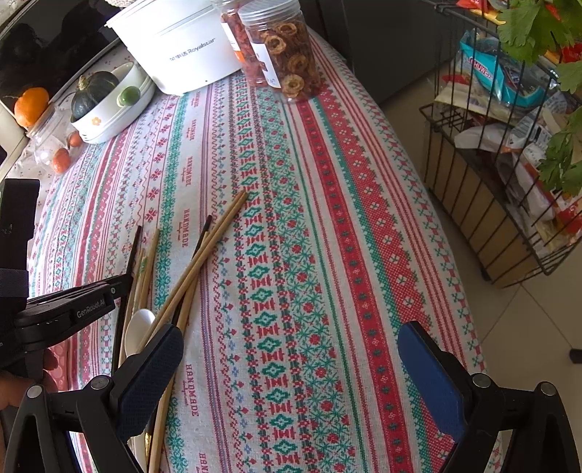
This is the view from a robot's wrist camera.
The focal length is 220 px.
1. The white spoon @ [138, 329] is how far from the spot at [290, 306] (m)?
around 0.129 m
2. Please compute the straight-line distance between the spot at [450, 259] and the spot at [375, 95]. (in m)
around 0.556 m
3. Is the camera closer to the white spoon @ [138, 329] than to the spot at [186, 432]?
no
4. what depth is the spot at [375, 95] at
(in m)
around 0.567 m
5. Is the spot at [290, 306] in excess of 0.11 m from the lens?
yes
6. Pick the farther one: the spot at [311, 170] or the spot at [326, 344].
the spot at [311, 170]
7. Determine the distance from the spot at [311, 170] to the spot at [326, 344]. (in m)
around 0.143 m
